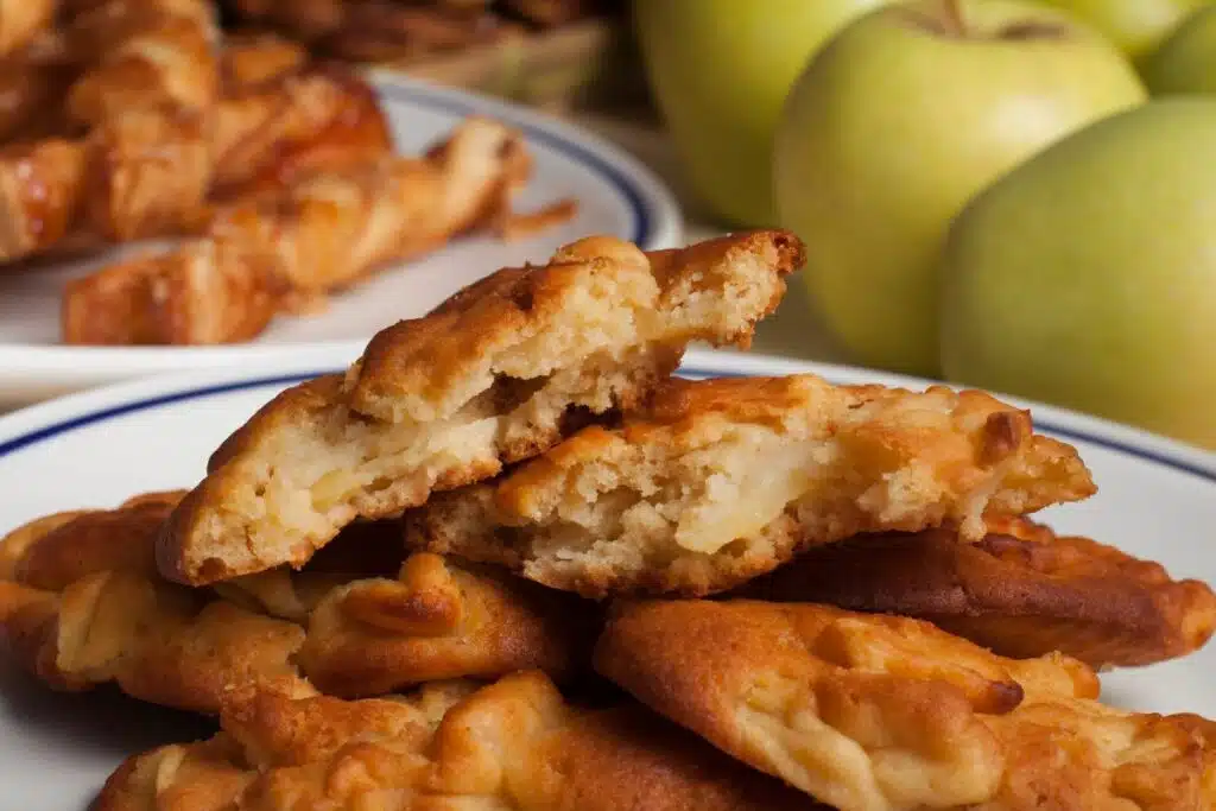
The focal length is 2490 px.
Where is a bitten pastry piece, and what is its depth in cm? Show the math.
Location: (748, 482)
Edge pixels: (407, 530), (1069, 448)
Apparent size = sqrt((1069 - 407)**2 + (530 - 448)**2) = 667 px
Physical size ~ 7.7 cm
Distance = focal length * physical size / apparent size = 2490 * 7.7 / 667 = 28.7 cm
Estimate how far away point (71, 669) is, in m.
0.295
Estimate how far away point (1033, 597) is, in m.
0.292
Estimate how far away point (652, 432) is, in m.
0.288
